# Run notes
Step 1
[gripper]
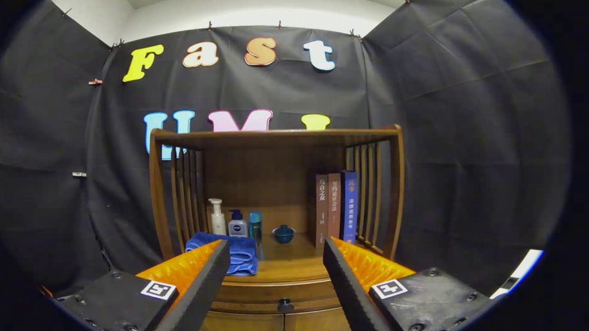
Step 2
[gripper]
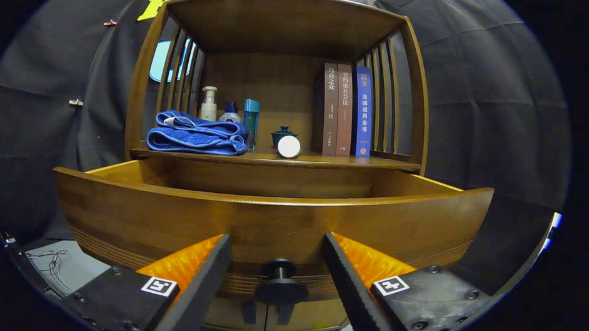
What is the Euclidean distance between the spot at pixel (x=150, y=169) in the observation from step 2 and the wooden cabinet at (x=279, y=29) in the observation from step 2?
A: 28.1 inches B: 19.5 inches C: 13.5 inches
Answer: B
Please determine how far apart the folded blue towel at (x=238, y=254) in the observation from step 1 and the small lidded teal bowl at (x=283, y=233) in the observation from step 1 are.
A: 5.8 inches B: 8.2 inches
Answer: B
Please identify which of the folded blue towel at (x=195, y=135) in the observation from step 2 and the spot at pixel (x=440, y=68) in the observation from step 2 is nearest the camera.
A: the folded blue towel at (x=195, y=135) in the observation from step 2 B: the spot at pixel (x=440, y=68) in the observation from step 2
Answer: A
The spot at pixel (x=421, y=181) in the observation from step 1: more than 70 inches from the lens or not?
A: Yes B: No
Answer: B
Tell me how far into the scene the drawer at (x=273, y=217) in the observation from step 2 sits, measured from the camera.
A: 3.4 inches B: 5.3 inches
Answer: B
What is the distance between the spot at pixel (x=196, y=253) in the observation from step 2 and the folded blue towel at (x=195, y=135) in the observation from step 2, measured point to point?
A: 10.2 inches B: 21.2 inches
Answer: A
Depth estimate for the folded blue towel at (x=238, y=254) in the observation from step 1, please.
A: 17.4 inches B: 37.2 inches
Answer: A
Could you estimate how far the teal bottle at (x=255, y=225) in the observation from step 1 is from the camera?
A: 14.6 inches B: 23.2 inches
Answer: B
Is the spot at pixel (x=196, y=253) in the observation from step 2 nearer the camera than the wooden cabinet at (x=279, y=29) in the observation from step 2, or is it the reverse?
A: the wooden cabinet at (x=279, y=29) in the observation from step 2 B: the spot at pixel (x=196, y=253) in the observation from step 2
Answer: B
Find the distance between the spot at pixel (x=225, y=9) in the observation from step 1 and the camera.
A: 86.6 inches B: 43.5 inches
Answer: B
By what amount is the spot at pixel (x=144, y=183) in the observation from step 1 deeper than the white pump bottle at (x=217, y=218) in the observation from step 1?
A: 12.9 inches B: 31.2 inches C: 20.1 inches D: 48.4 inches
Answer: A
